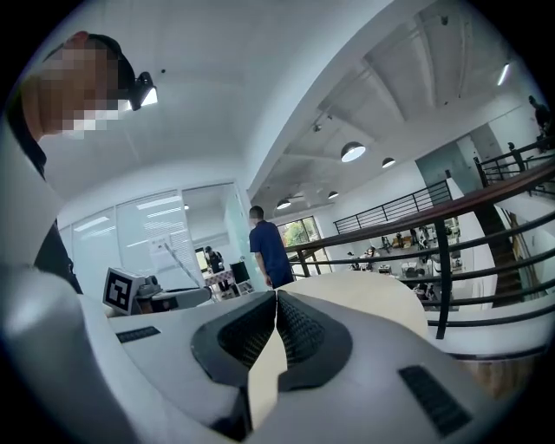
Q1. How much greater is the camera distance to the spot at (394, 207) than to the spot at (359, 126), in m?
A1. 1.45 m.

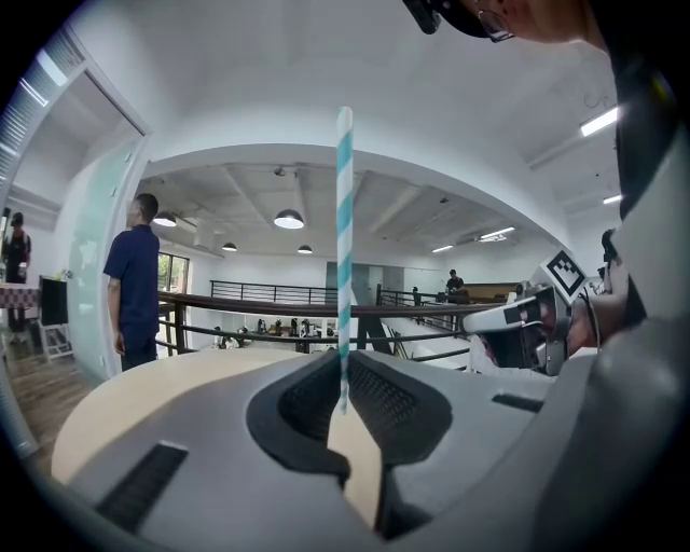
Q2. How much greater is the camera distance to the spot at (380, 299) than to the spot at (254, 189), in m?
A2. 3.37 m.

